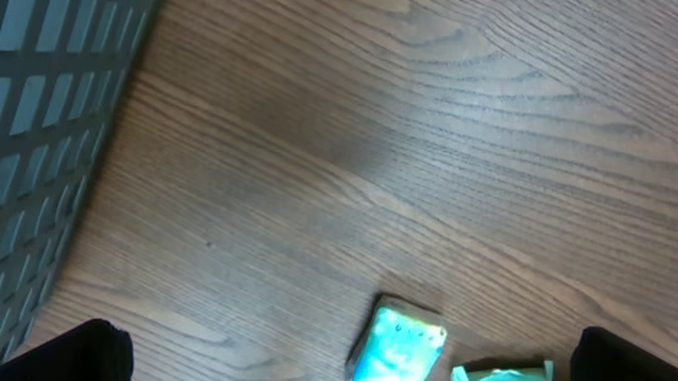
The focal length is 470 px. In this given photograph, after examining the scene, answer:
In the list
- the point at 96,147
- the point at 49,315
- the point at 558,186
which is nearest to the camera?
the point at 96,147

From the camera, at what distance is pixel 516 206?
0.341m

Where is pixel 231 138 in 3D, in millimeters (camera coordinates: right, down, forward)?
(-76, -37, 334)

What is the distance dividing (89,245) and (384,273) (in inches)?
8.79

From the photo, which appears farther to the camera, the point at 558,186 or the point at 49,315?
the point at 49,315

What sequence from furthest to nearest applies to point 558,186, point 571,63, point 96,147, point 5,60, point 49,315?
point 49,315 > point 558,186 > point 571,63 > point 96,147 > point 5,60

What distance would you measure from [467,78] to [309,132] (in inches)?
4.53

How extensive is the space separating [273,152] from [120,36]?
0.123 metres

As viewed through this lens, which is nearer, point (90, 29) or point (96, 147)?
point (90, 29)

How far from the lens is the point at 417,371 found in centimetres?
34.3

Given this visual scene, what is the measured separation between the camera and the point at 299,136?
33.3 cm

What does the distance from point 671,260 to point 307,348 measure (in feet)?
0.934

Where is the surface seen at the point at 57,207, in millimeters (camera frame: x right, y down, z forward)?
(-165, 10, 276)

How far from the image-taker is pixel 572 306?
0.358m

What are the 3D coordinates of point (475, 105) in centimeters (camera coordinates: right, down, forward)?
(9.5, -5.9, 32.4)

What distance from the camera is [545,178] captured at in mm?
335

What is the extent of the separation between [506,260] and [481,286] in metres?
0.027

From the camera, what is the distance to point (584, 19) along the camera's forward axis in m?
0.308

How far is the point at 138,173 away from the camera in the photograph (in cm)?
34.2

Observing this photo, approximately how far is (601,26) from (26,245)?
0.376 meters

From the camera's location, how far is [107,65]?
0.251 metres

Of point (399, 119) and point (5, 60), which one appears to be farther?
point (399, 119)

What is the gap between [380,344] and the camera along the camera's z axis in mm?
339
